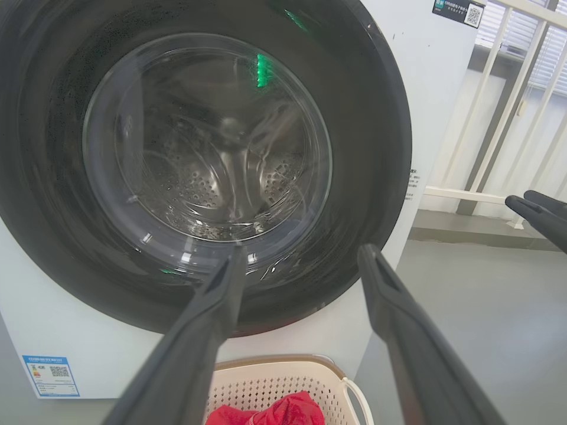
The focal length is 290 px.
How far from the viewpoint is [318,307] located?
0.41 m

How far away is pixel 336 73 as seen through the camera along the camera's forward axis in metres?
0.30

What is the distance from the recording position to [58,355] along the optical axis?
452 mm

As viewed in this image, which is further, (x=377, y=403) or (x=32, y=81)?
(x=377, y=403)

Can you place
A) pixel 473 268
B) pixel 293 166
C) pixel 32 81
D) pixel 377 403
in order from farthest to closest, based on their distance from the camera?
1. pixel 473 268
2. pixel 377 403
3. pixel 293 166
4. pixel 32 81

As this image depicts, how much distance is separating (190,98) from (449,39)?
0.31 m

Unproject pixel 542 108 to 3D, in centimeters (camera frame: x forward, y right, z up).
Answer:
(123.1, 121.7, 49.1)

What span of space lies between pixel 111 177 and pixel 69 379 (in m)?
0.35

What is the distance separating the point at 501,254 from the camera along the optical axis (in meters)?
1.24

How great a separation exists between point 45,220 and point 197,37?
260mm

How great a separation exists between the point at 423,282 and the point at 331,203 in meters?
0.78

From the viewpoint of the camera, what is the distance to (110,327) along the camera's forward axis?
1.436 ft

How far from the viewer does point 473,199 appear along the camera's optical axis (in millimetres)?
1381

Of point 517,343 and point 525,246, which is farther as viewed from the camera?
point 525,246

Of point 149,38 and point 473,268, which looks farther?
point 473,268

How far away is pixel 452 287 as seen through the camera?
38.22 inches

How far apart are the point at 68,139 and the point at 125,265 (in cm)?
16.2

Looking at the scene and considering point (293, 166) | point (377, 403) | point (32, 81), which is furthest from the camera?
point (377, 403)

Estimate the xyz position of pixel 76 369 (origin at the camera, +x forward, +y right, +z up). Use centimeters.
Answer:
(46.8, -32.6, -24.9)

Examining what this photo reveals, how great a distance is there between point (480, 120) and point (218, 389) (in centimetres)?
151.2

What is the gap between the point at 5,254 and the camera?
36.8 cm

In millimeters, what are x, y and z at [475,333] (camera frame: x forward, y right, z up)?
(776, 540, -342)

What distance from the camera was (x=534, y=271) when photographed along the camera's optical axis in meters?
1.11
